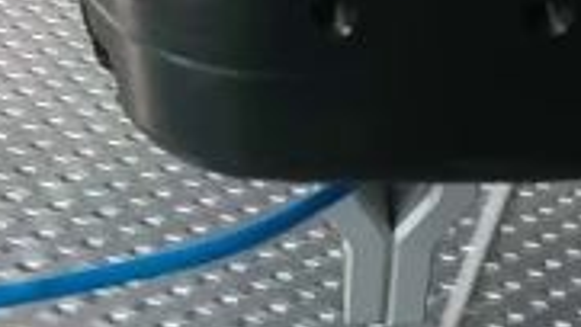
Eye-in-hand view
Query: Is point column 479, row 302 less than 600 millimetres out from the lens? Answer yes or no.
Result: yes
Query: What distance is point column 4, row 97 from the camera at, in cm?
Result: 48.1
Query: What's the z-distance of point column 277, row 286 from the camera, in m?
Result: 0.399
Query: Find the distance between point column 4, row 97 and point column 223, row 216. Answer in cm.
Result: 13.1
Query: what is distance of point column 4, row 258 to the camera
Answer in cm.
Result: 39.0
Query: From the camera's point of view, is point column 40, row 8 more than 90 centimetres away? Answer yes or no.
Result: no
